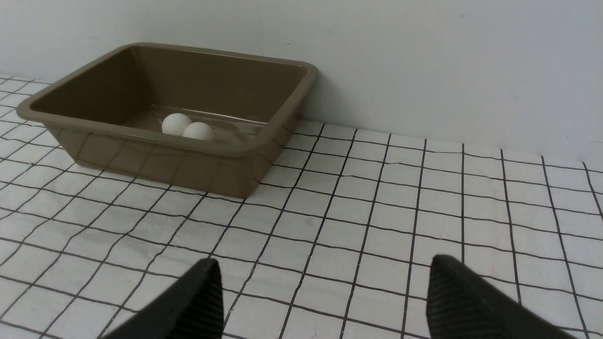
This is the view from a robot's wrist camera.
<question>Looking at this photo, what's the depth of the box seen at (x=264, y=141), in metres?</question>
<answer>Close to 0.443 metres.</answer>
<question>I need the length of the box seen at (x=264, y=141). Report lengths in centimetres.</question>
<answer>It comes to about 32.2 centimetres.</answer>
